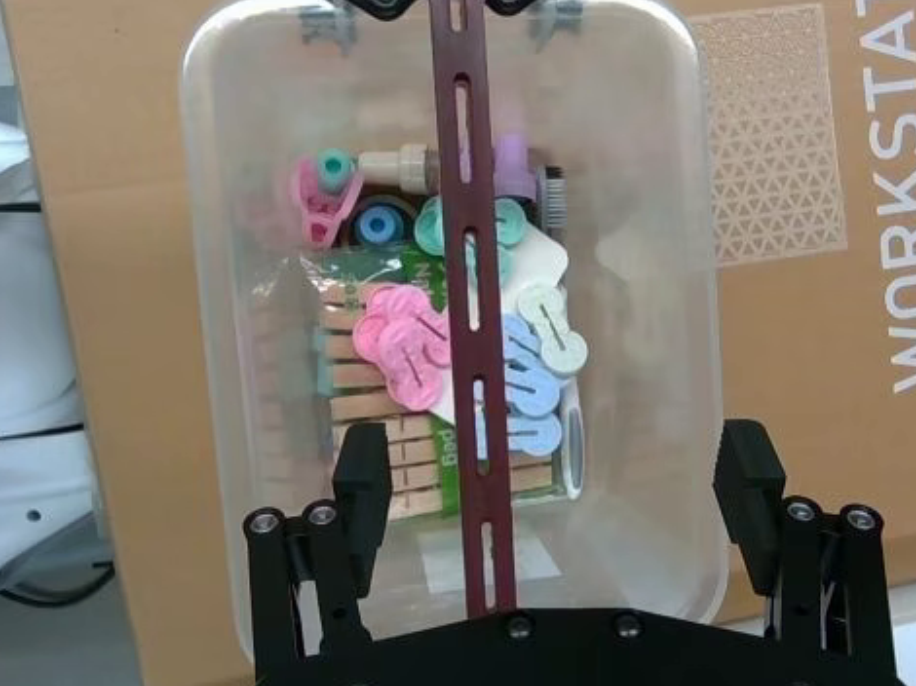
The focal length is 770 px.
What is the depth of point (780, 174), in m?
0.462
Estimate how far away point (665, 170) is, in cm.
31.4
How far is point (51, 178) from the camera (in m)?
0.408
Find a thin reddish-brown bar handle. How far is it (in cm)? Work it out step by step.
Position in the image: (462, 190)
Edge pixels: (450, 302), (498, 299)
Size in pixels = √((498 − 450)² + (302 − 299)²) = 48 px
Physical size ≈ 1.6 cm
Distance = focal length × physical size / size in pixels = 770 × 1.6 / 48 = 25.7 cm
